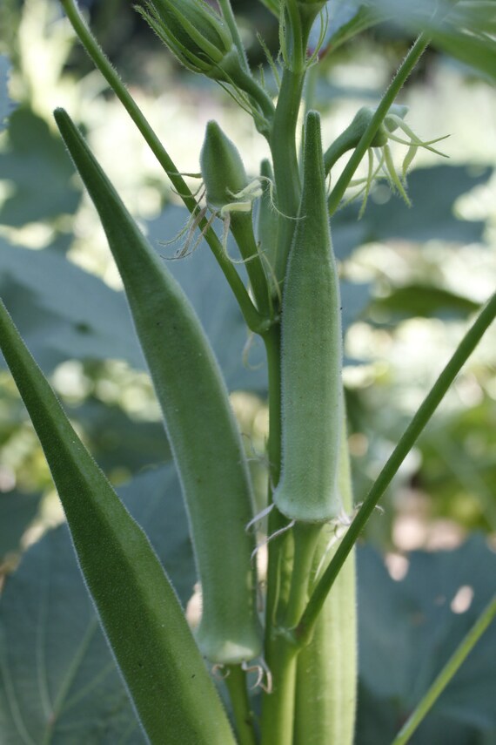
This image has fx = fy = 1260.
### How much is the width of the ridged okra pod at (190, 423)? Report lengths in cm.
2 centimetres

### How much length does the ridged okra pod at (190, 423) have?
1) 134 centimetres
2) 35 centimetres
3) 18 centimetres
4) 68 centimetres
3

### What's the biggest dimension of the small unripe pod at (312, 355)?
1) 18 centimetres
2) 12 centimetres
2

